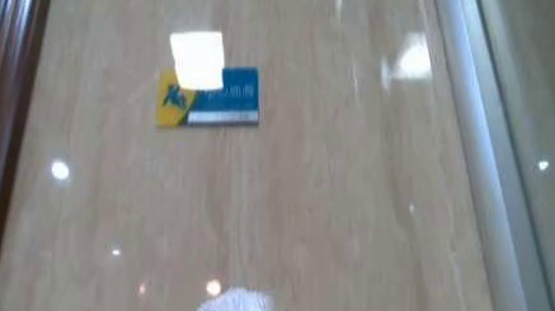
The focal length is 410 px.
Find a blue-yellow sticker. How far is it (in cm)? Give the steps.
Position in the image: (229, 105)
Endpoints: (158, 98), (258, 95)
Size in pixels = sqrt((258 - 158)^2 + (98 - 95)^2) = 100 px
True size: about 12.6 cm
Distance = focal length * true size / size in pixels = 410 * 12.6 / 100 = 51.7 cm
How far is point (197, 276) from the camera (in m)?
0.439
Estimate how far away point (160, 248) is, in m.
0.451
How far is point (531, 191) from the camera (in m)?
0.446
